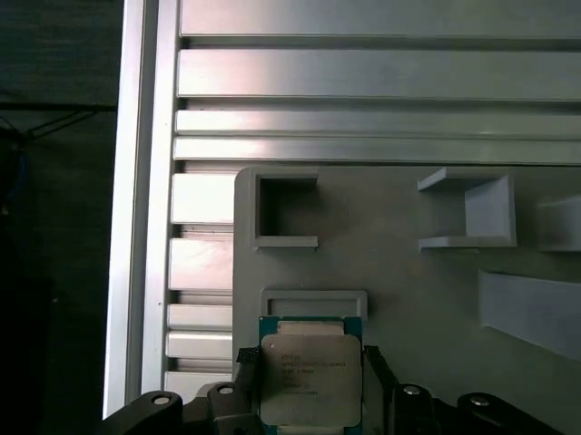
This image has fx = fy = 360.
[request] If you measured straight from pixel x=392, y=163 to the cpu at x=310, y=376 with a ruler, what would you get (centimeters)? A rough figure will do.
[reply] 13 cm
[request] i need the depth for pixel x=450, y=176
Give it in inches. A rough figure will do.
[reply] 7 in
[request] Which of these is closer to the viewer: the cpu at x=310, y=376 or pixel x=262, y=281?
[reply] The cpu at x=310, y=376
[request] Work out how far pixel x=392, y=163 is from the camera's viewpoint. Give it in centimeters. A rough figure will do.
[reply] 22 cm
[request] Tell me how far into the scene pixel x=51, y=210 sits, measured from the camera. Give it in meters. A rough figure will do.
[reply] 1.07 m
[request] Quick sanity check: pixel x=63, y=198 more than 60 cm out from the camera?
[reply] Yes
